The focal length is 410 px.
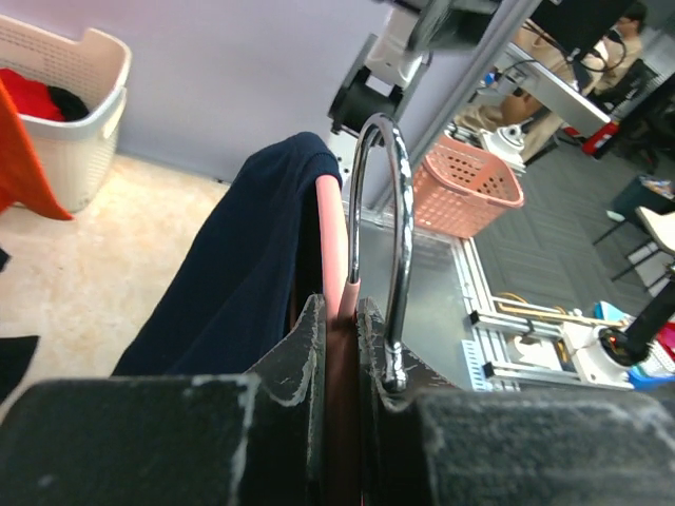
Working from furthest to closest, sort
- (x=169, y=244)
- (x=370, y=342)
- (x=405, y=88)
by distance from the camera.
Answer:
(x=169, y=244) > (x=405, y=88) > (x=370, y=342)

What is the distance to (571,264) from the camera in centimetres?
306.8

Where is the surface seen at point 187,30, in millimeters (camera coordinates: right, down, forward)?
(-262, -376, 686)

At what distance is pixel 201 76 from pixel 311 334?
767 millimetres

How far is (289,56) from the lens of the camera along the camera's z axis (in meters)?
0.73

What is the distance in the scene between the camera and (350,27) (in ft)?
2.30

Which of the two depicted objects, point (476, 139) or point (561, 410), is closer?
point (561, 410)

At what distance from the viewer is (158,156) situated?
841 millimetres

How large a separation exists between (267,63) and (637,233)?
14.550ft

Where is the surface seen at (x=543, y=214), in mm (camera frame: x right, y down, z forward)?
(1656, -324, 3380)

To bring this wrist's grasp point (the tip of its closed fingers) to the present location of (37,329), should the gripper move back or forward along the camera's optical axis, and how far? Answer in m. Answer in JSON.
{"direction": "forward", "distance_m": 0.411}

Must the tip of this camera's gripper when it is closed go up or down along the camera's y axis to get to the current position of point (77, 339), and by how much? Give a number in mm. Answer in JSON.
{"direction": "down", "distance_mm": 102}

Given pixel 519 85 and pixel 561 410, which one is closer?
pixel 561 410

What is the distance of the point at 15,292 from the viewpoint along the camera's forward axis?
57.5cm

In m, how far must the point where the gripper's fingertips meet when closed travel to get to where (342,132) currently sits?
0.46

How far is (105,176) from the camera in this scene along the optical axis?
754mm

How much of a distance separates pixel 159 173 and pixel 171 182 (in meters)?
0.03

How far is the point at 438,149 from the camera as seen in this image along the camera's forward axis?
3.637ft

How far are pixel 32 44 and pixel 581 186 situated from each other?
14.928 ft

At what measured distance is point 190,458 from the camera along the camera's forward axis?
37 millimetres

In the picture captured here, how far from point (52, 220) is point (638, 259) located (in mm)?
4103

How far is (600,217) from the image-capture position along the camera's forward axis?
151.56 inches

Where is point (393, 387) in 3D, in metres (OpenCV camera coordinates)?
(0.010, 0.026, 0.079)

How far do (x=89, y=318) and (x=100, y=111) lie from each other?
30.0 centimetres

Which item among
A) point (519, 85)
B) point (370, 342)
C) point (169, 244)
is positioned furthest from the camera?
point (519, 85)

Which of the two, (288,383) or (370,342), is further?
(370,342)

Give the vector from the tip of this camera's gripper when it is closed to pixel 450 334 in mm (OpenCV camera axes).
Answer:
(230, 154, 733)
